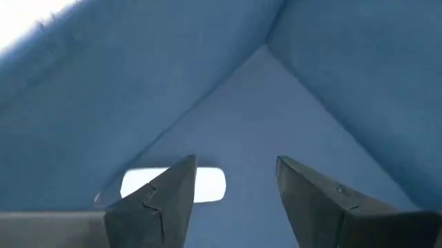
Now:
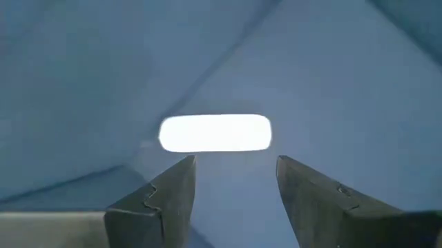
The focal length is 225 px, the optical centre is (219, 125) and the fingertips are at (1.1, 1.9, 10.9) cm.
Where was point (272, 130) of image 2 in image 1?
[226, 180]
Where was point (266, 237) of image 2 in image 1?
out of view
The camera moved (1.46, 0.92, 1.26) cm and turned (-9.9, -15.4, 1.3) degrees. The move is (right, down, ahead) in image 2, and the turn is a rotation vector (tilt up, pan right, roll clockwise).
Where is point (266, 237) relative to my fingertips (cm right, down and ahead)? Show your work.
Match in image 1: out of view, so can't triangulate
Depth ≈ 19.2 cm
Right of the camera = (x - centre x) × depth / focal length = (266 - 219) × 19.2 / 225 = 4.0 cm
Down from the camera = (y - centre y) × depth / focal length = (237 - 125) × 19.2 / 225 = 9.6 cm
From the fingertips = (right, down, depth) - fingertips = (4.0, 9.6, 19.2) - (1.1, 1.9, 10.9) = (2.9, 7.7, 8.3) cm
Between the fingers? no
